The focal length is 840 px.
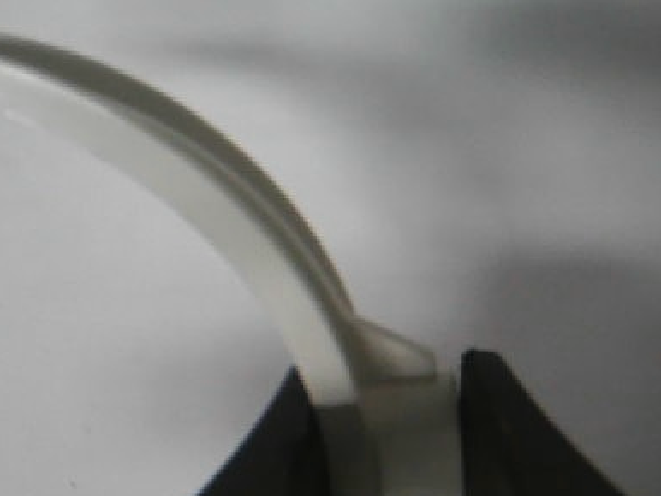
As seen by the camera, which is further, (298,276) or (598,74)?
(598,74)

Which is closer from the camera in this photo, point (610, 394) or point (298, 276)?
point (298, 276)

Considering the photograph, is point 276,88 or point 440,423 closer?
point 440,423

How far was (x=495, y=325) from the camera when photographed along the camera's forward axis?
18.0 cm

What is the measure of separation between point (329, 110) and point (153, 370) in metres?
0.070

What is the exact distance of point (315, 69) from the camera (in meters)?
0.175

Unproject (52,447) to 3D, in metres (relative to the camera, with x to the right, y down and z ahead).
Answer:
(-0.062, 0.045, 0.200)

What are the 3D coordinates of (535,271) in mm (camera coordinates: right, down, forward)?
(43, 5, 176)

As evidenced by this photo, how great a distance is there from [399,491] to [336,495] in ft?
0.065

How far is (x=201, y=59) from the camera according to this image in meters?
0.178

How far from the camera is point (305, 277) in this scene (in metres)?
0.100

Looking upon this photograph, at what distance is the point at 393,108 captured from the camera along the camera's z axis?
174mm

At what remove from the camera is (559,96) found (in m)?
0.169

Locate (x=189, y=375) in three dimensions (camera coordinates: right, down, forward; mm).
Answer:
(-31, 28, 192)

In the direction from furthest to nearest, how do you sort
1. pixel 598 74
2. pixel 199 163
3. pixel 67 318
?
pixel 67 318, pixel 598 74, pixel 199 163

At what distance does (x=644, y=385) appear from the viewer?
0.178m

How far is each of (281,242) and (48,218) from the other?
0.348ft

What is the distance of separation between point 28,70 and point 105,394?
114 mm

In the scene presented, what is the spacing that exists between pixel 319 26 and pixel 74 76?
0.083m

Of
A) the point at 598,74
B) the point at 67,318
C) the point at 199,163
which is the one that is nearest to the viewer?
the point at 199,163

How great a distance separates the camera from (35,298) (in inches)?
7.61

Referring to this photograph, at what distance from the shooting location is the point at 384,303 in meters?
0.182
